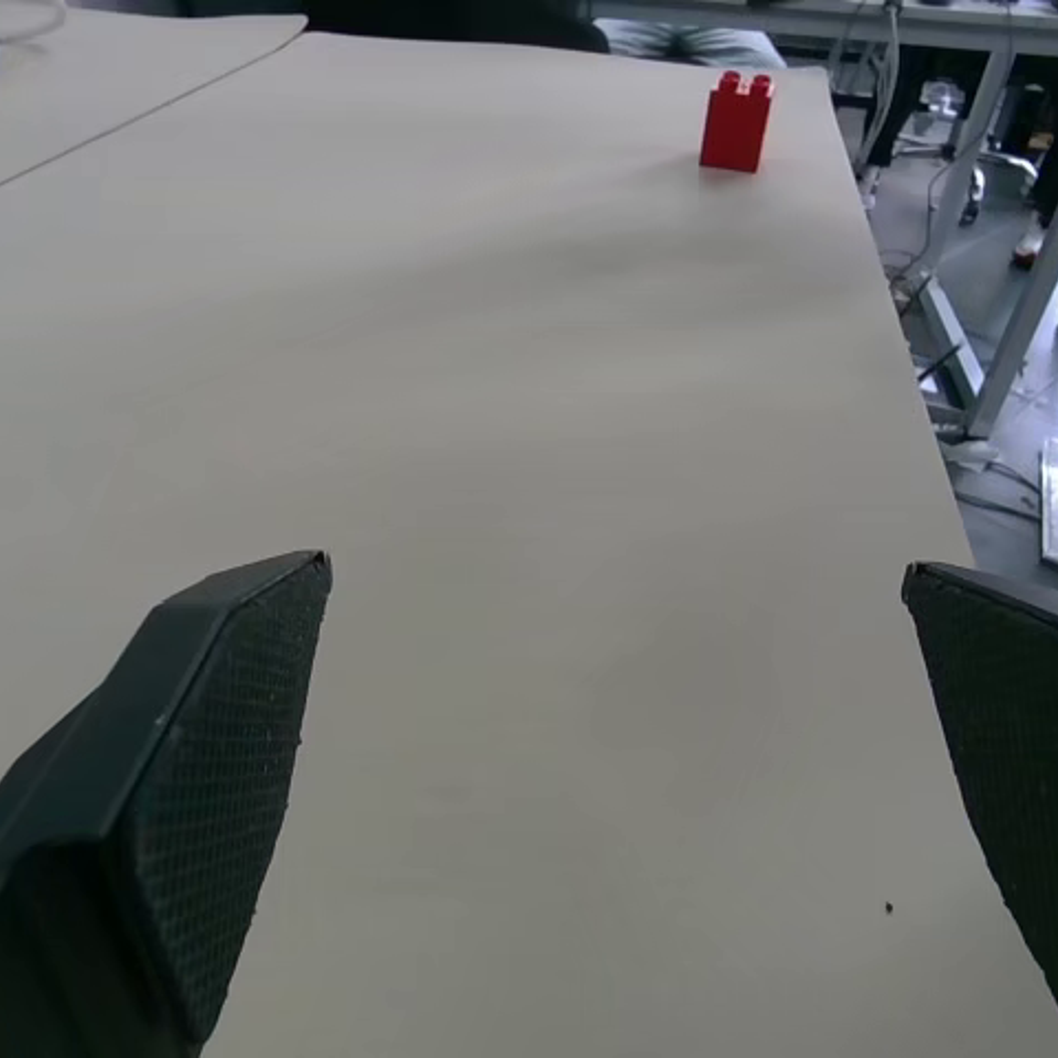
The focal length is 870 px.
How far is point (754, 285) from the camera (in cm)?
37.2
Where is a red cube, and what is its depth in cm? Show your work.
Location: (732, 124)
Edge pixels: (705, 117), (766, 126)
Size in the image = √((766 - 705)² + (126 - 117)²) = 62 px
Actual size ≈ 3.5 cm
Distance from the camera = focal length × actual size / size in the image = 870 × 3.5 / 62 = 49.1 cm
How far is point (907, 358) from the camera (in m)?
0.323
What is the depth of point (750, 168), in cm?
49.3
